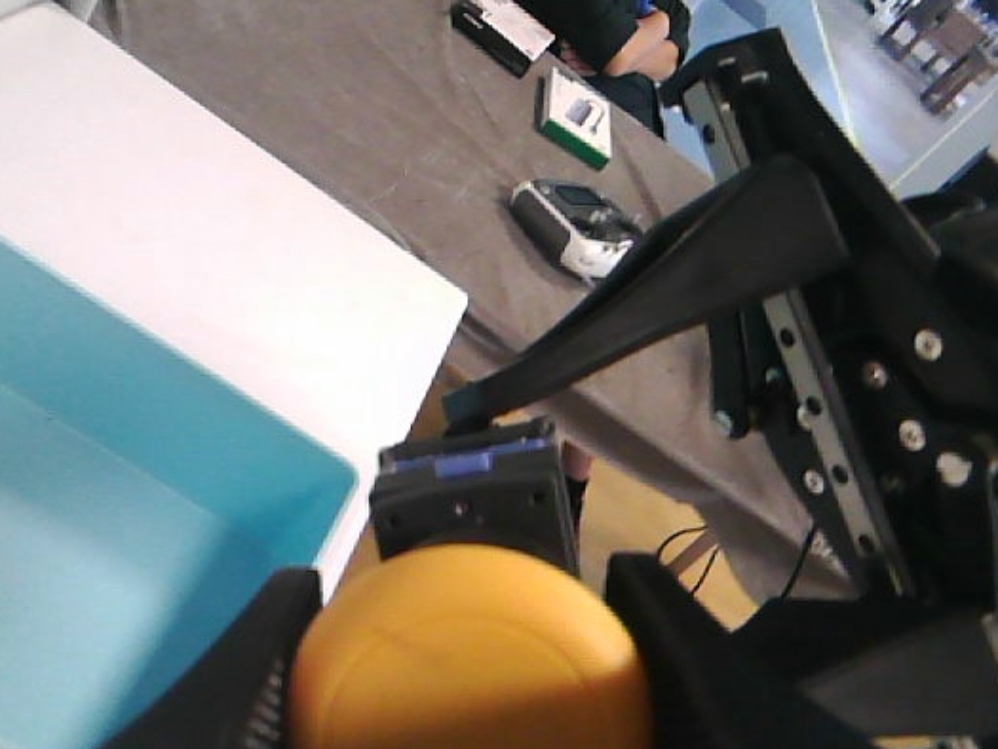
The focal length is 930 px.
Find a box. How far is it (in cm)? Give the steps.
Position in the image: (575, 115)
Edge pixels: (542, 93), (610, 139)
Apparent size = sqrt((610 - 542)**2 + (139 - 93)**2) = 82 px
Physical size ~ 12.1 cm
Depth = focal length * physical size / apparent size = 930 * 12.1 / 82 = 137.2 cm
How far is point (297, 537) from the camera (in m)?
0.600
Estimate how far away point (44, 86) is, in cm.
77.6
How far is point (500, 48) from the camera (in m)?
1.421
